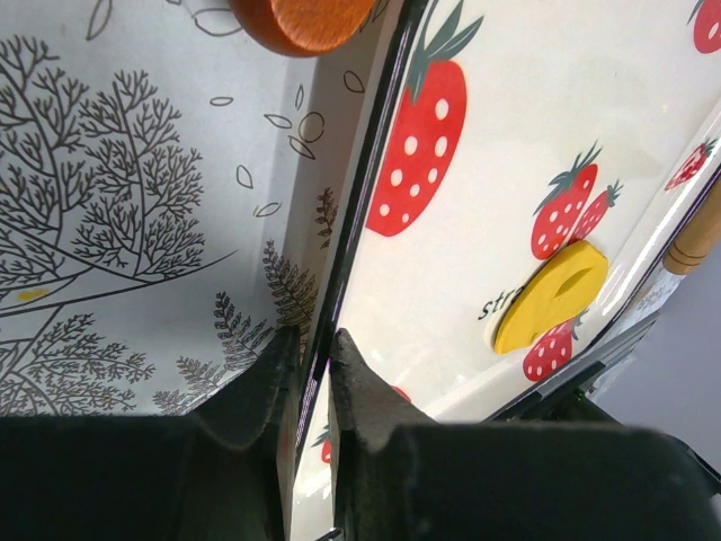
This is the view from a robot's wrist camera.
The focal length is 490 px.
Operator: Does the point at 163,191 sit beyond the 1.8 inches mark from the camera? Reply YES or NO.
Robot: YES.
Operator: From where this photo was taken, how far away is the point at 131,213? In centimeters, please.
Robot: That's 9.1 centimeters.
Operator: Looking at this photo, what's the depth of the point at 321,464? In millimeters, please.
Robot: The camera is 210 millimeters from the point at 321,464.
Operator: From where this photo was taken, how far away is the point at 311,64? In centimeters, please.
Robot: Close to 10.1 centimeters.
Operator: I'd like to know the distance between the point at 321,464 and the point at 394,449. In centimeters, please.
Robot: Estimated: 19.2 centimeters.
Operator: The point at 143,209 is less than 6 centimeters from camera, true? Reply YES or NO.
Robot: NO.
